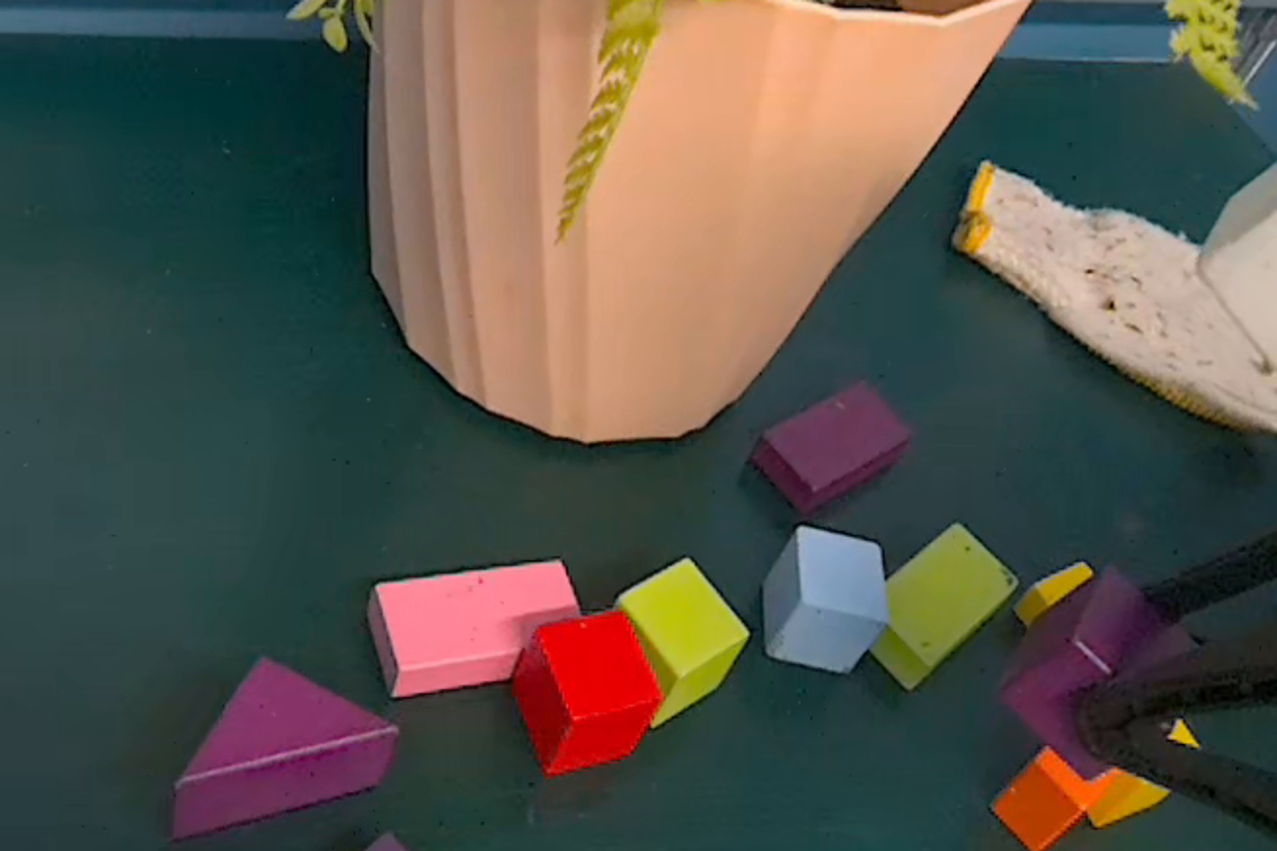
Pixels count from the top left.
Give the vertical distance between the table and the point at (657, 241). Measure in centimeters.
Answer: 9.6cm.
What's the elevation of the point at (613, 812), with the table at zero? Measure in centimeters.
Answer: 0.0cm.
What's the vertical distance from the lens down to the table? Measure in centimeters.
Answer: 32.8cm.
